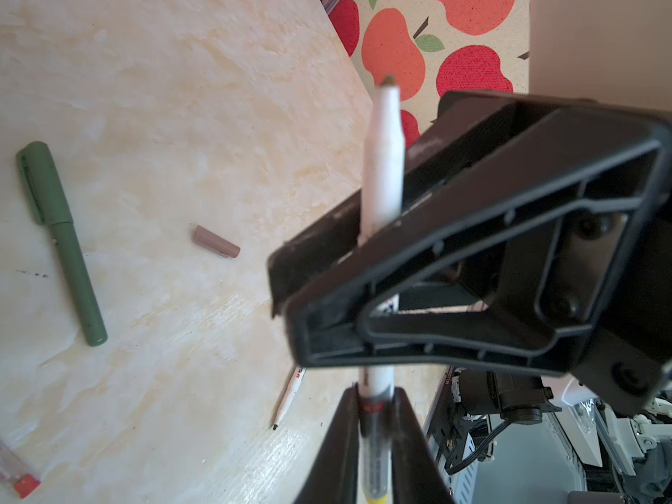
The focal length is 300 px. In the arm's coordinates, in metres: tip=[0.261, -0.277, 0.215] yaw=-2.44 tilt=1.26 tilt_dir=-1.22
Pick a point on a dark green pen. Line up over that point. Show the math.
Dark green pen: at (36, 167)
Spot straight below the gripper: (157, 436)
Gap right in the image ~ -0.131 m
Gap up in the image ~ 0.137 m
Image right, in the arm's axes = (cos(yaw), sin(yaw)) = (cos(-2.44), sin(-2.44)) = (-0.764, -0.645)
Image up, in the arm's axes = (-sin(yaw), cos(yaw)) = (0.645, -0.764)
Move = gap right * image right + gap up * image up = -0.131 * (-0.764, -0.645) + 0.137 * (0.645, -0.764) = (0.188, -0.020) m
Target = tip + move = (0.261, -0.277) + (0.188, -0.020) = (0.449, -0.297) m
Length of the move = sqrt(0.188**2 + (-0.020)**2) = 0.189 m
Lined up to begin with (within 0.02 m)? 0.189 >= 0.02, so no
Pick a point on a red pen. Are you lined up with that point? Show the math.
Red pen: at (21, 480)
Spot straight below the gripper: (157, 436)
Gap right in the image ~ -0.058 m
Gap up in the image ~ -0.020 m
Image right, in the arm's axes = (cos(yaw), sin(yaw)) = (cos(-2.44), sin(-2.44)) = (-0.764, -0.645)
Image up, in the arm's axes = (-sin(yaw), cos(yaw)) = (0.645, -0.764)
Move = gap right * image right + gap up * image up = -0.058 * (-0.764, -0.645) + (-0.020) * (0.645, -0.764) = (0.031, 0.053) m
Target = tip + move = (0.261, -0.277) + (0.031, 0.053) = (0.292, -0.224) m
Length of the move = sqrt(0.031**2 + 0.053**2) = 0.061 m
Lined up (within 0.02 m)? 0.061 >= 0.02, so no
